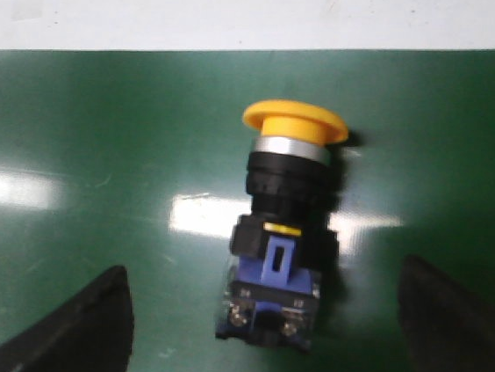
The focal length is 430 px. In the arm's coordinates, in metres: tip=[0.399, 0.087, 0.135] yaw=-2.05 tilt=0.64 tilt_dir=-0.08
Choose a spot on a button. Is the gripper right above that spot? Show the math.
Button: at (285, 230)
Going straight down, the gripper lands at: (289, 291)
Error right in the picture ≈ -0.001 m
Error up in the picture ≈ 0.019 m
Picture right, in the arm's axes = (cos(yaw), sin(yaw)) = (cos(-2.05), sin(-2.05)) = (-0.461, -0.887)
Picture up, in the arm's axes = (-sin(yaw), cos(yaw)) = (0.887, -0.461)
Move = error right × picture right + error up × picture up = -0.001 × (-0.461, -0.887) + 0.019 × (0.887, -0.461) = (0.017, -0.008) m
Target = tip + move = (0.399, 0.087) + (0.017, -0.008) = (0.416, 0.079) m
Distance to move = √(0.017² + (-0.008)²) = 0.019 m
Lined up (within 0.02 m)? 0.019 < 0.02, so yes
